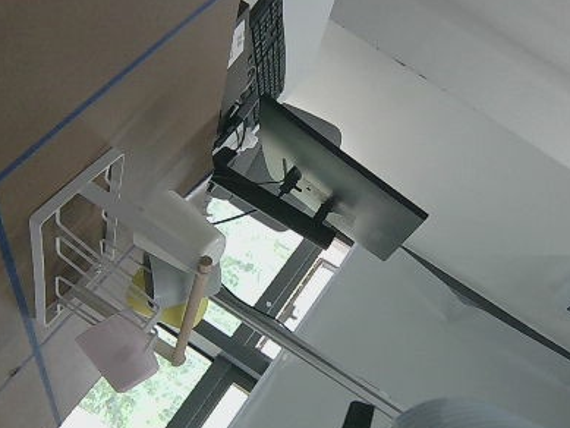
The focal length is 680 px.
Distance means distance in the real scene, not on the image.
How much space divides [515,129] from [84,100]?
195.9cm

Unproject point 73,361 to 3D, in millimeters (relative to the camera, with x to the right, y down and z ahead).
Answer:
(-336, 235, 1101)

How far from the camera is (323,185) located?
1.202 metres

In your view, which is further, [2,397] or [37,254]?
[2,397]

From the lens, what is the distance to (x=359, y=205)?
1.173 metres

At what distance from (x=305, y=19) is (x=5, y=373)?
100.0cm

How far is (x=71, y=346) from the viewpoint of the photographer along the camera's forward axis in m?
1.042

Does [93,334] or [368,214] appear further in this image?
[368,214]

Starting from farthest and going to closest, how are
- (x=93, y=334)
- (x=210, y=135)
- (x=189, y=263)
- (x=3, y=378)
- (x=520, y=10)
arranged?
(x=520, y=10) > (x=210, y=135) > (x=3, y=378) > (x=93, y=334) > (x=189, y=263)

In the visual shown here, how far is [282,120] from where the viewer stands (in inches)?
42.11

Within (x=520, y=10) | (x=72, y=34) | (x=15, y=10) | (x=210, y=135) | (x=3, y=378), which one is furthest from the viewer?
(x=520, y=10)

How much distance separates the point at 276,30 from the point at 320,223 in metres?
0.389

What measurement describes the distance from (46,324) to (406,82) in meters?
1.817

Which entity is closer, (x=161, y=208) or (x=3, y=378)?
(x=161, y=208)

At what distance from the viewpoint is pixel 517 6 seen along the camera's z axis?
8.019 ft

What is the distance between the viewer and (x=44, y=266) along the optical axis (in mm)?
784

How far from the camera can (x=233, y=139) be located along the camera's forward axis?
1497 mm

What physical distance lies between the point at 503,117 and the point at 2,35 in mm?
2099

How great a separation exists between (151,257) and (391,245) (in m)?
0.623

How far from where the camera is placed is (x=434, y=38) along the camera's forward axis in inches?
97.36

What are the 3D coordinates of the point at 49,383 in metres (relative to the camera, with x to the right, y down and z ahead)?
(-0.357, 0.257, 1.049)

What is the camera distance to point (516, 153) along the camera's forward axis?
2377 millimetres

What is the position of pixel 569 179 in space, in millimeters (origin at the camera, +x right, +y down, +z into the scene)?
(989, -120, 2327)
